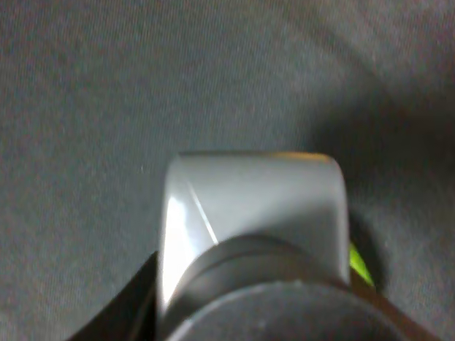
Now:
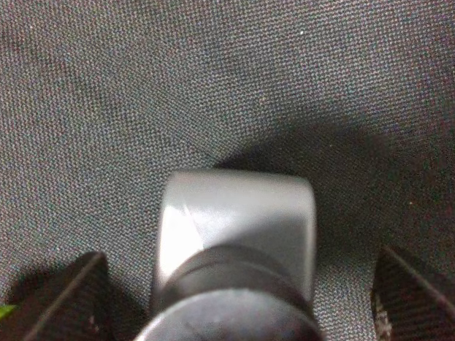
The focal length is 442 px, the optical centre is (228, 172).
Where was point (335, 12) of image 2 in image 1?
out of view
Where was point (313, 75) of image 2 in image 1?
out of view
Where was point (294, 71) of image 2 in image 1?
out of view
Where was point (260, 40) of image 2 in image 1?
out of view
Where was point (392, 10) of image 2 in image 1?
out of view
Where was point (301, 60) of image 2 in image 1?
out of view
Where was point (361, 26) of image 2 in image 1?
out of view
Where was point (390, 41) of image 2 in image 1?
out of view
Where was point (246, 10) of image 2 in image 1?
out of view
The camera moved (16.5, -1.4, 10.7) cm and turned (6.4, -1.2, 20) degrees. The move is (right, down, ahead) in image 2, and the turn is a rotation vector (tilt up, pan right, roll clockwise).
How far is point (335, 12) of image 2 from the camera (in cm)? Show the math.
In image 1: out of view, so can't triangulate
Depth by eye ≈ 19.3 cm
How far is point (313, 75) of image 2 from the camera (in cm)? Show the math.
In image 1: out of view, so can't triangulate
Depth by eye ≈ 19.3 cm
